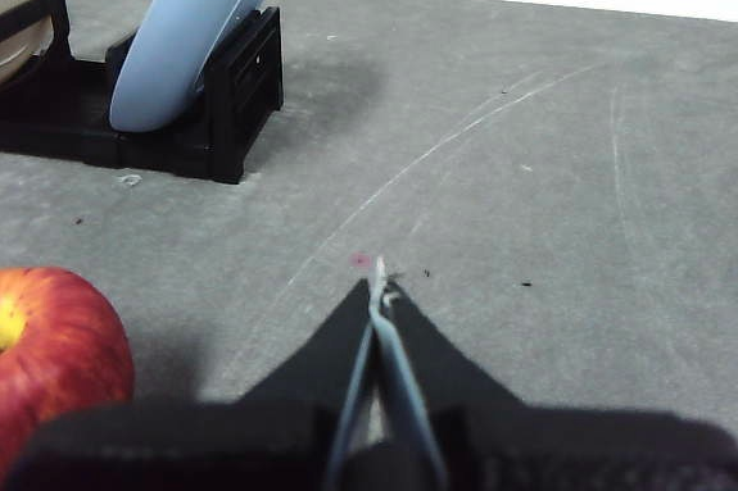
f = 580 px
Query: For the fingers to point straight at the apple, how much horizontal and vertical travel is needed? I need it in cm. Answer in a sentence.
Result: Jog 10.3 cm left and 3.9 cm down.
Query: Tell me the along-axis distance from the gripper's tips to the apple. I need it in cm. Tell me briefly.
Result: Estimated 3.4 cm.
